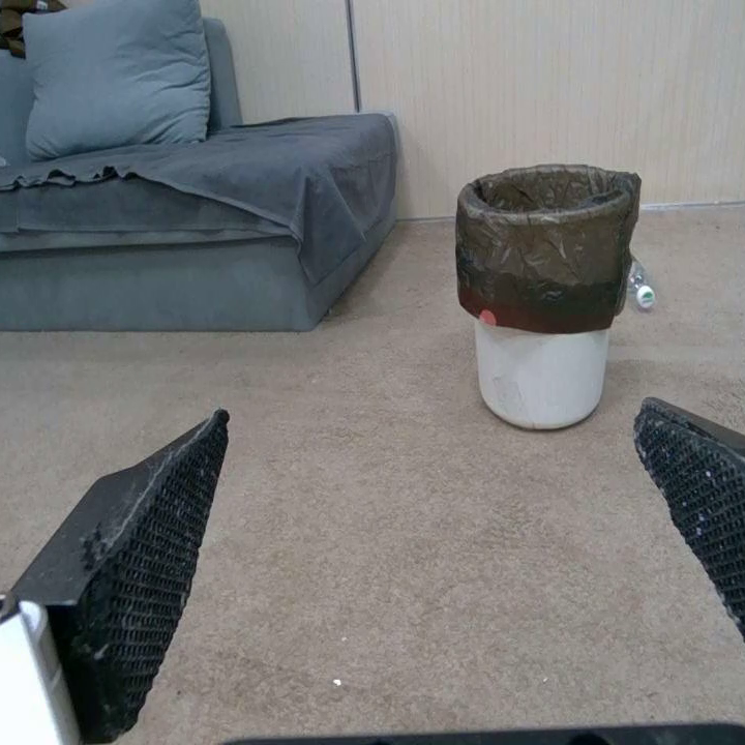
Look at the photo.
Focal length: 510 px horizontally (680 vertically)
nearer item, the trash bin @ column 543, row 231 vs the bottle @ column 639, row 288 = The trash bin
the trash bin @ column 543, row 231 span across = 226mm
